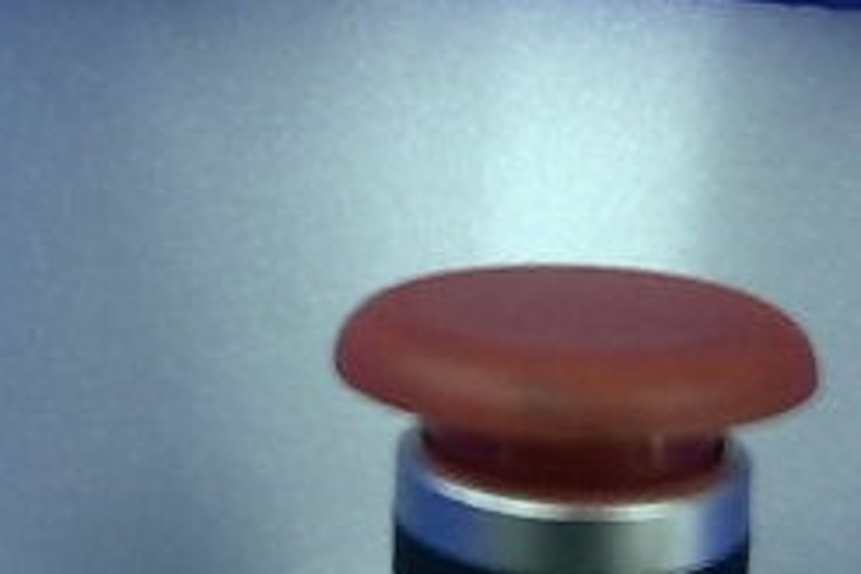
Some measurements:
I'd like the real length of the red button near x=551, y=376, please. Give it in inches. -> Approx. 1.6 inches.
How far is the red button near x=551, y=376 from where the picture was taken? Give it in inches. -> Approx. 5.2 inches.
